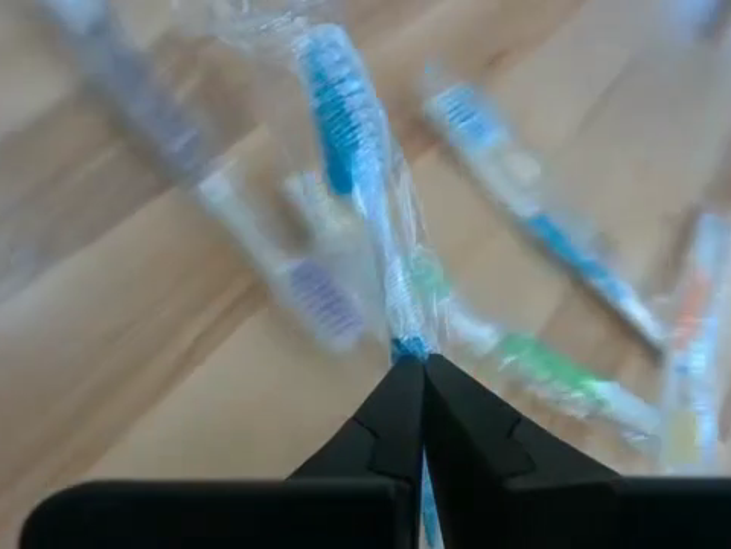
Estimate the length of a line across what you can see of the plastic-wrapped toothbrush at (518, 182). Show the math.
Actual size ~ 16.6 cm
Edge pixels: (428, 71), (647, 342)
Size in the image = sqrt((647 - 428)**2 + (342 - 71)**2) = 348 px
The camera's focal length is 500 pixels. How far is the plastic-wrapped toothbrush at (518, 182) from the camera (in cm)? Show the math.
Depth = focal length * actual size / size in the image = 500 * 16.6 / 348 = 23.9 cm
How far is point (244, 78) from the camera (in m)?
0.162
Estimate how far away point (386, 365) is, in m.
0.165
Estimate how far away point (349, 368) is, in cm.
15.9
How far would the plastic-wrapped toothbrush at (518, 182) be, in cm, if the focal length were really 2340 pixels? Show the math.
Depth = focal length * actual size / size in the image = 2340 * 16.6 / 348 = 111.6 cm
